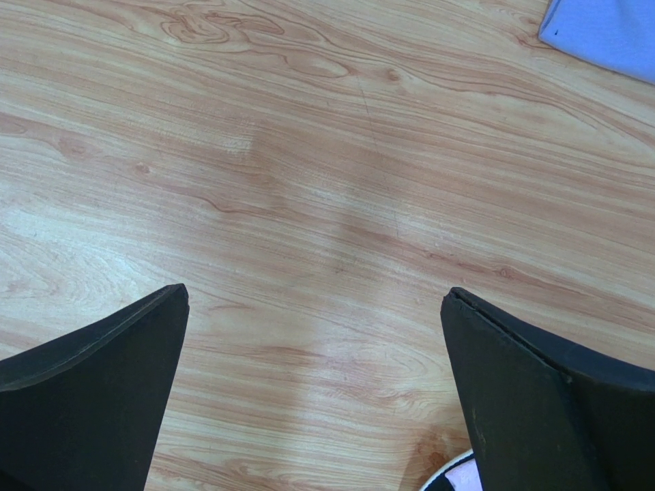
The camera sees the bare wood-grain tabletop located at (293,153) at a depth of 30 cm.
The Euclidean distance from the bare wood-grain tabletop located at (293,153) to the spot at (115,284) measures 15 cm.
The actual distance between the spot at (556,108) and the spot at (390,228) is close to 15 cm.
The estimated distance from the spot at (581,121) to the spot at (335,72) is 18 cm.
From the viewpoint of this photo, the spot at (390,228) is 31 cm away.
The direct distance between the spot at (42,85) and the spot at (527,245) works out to 35 cm.
